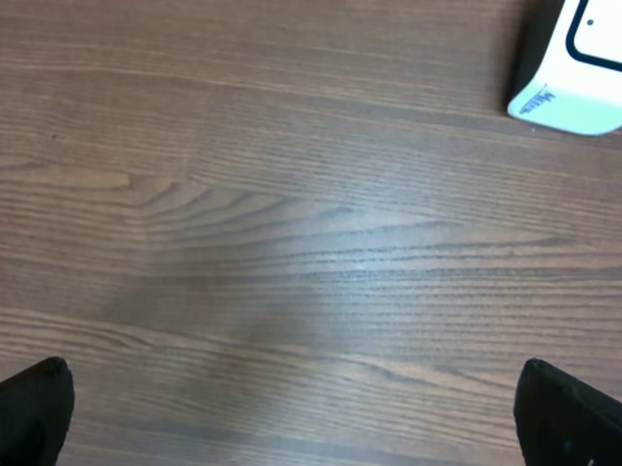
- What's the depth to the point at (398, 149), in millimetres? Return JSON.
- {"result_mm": 363}
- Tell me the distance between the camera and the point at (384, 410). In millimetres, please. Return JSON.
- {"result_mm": 342}
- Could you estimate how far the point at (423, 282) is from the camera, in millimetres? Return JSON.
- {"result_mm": 354}
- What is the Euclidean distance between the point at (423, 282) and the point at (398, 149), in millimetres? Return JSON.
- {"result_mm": 114}
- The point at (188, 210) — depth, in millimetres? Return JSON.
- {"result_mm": 347}
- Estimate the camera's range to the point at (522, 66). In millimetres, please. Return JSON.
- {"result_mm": 356}
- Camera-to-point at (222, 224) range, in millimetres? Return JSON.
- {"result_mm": 347}
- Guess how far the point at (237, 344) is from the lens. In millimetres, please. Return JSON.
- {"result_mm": 339}
